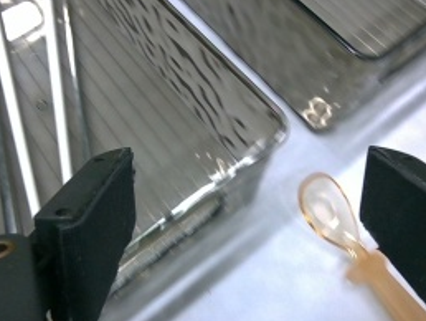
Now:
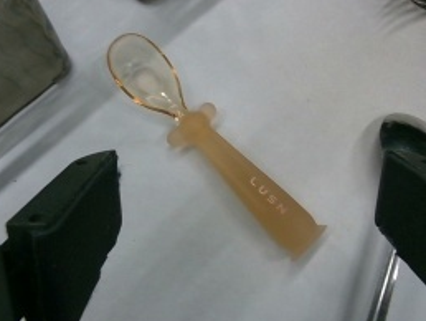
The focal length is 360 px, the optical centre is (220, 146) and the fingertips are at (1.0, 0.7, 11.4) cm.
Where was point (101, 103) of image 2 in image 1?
[281, 226]
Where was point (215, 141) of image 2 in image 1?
[391, 285]
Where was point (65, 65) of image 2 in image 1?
[253, 189]
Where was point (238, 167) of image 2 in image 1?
[415, 315]
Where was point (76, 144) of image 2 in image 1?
[260, 264]
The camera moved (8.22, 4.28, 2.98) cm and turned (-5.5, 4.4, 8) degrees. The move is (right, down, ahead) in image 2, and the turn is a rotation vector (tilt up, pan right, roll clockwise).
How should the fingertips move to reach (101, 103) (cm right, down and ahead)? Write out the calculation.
In image 1: (281, 226)
Lens distortion: small
Corrected for the turn = (281, 226) rotated by (5.5, -4.4, -8) degrees = (260, 183)
Disparity in x = 260 − 101 = 159 px
Pixels from centre = 260 − 220 = 40 px
Depth = (focal length × move right − pixels from centre × move ahead) / disparity = (360 × 8.22 − 40 × 2.98) / 159 = (2959.2 − 119.2) / 159 = 2840 / 159 = 17.9 cm
Right of the camera = (x − centre x) × depth / focal length = (101 − 220) × 17.9 / 360 = -5.9 cm
Down from the camera = (y − centre y) × depth / focal length = (103 − 146) × 17.9 / 360 = -2.1 cm
Offset = (right, down, depth) − fingertips = (-5.9, -2.1, 17.9) − (1.0, 0.7, 11.4) = (-6.9, -2.8, 6.5) cm
Is that point where the fingertips would close? no
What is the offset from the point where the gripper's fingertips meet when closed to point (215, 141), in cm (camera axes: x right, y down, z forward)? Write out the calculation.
In image 1: (391, 285)
Lens distortion: small
Corrected for the turn = (391, 285) rotated by (5.5, -4.4, -8) degrees = (368, 221)
Disparity in x = 368 − 215 = 153 px
Pixels from centre = 368 − 220 = 148 px
Depth = (focal length × move right − pixels from centre × move ahead) / disparity = (360 × 8.22 − 148 × 2.98) / 153 = (2959.2 − 441.04) / 153 = 2518.16 / 153 = 16.5 cm
Right of the camera = (x − centre x) × depth / focal length = (215 − 220) × 16.5 / 360 = -0.2 cm
Down from the camera = (y − centre y) × depth / focal length = (141 − 146) × 16.5 / 360 = -0.2 cm
Offset = (right, down, depth) − fingertips = (-0.2, -0.2, 16.5) − (1.0, 0.7, 11.4) = (-1.2, -0.9, 5.1) cm
Is that point where the fingertips would close? no
